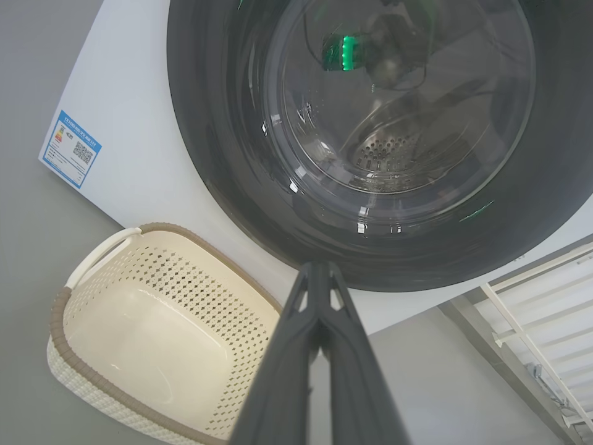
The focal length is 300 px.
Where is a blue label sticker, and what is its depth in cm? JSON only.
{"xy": [73, 149], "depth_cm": 42.8}
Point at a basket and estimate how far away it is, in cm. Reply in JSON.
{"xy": [164, 317], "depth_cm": 50.7}
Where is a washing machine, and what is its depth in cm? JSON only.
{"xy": [409, 139], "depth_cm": 37.7}
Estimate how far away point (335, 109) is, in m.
0.373
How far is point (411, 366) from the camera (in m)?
1.028
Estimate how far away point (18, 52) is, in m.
0.522
